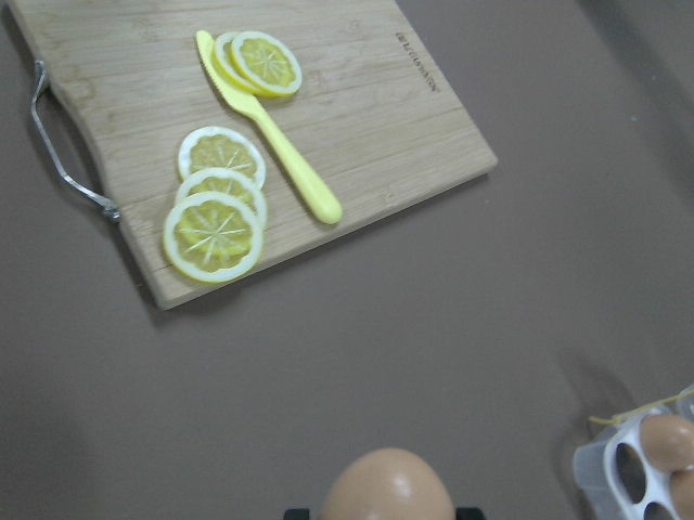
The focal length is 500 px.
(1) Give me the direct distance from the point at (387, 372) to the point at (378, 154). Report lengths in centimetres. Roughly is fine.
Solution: 18 cm
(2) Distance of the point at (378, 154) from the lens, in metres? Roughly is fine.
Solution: 0.42 m
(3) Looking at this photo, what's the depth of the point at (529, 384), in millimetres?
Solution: 401 mm
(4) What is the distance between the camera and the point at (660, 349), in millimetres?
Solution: 488 mm
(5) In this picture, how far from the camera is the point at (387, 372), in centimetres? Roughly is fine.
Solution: 35 cm
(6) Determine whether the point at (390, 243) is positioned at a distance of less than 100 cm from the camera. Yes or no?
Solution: yes
